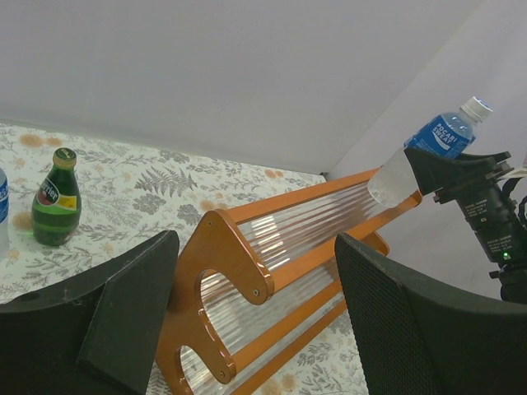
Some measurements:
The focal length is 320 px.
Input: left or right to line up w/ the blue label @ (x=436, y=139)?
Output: Right, I think.
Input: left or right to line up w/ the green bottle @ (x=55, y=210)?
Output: Left, I think.
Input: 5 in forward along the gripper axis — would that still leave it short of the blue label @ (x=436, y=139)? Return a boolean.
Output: True
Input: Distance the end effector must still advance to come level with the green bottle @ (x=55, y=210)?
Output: Still 8.2 in.
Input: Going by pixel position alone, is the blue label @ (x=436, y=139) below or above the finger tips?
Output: The blue label @ (x=436, y=139) appears above the finger tips in the 2D image.
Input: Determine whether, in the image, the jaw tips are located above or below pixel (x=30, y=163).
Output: In the image, the jaw tips are below pixel (x=30, y=163).
